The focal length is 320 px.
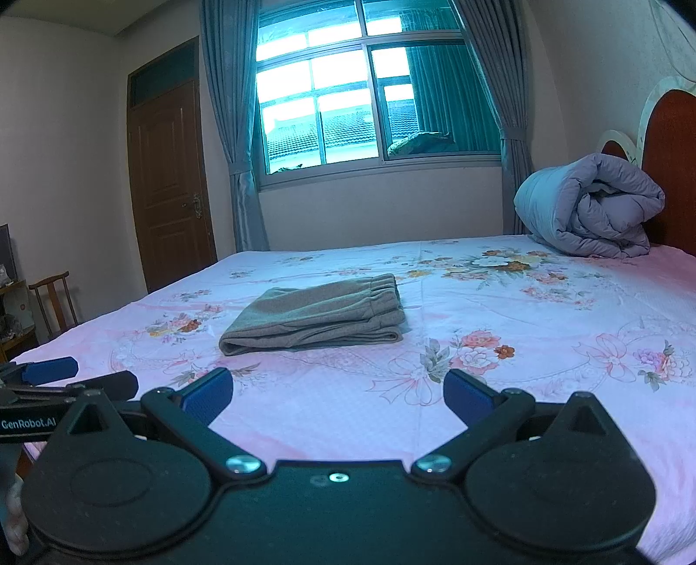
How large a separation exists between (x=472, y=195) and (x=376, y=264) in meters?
1.124

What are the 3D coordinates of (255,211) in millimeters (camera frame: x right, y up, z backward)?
(-575, 564, -2002)

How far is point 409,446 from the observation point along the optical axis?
0.270 metres

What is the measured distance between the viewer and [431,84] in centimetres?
174.9

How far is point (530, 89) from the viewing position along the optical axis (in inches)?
57.74

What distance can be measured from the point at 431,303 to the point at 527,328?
214 millimetres

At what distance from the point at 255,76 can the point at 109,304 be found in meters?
2.054

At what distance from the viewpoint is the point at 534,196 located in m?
1.019

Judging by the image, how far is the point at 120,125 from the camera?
2044 millimetres

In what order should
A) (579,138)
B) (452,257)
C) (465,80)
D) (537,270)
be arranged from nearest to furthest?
(537,270) → (452,257) → (579,138) → (465,80)

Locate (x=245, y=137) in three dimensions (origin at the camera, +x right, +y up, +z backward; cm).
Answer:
(-63.9, 103.4, -183.5)

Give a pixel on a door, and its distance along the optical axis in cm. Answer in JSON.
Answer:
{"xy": [170, 187], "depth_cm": 213.0}

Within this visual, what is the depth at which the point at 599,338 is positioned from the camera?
0.371 meters

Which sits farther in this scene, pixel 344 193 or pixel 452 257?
pixel 344 193

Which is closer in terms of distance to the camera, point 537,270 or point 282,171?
point 537,270

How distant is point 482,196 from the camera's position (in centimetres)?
177.6

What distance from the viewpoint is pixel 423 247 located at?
128.5 cm

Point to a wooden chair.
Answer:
(52,300)

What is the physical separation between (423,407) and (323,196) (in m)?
1.811
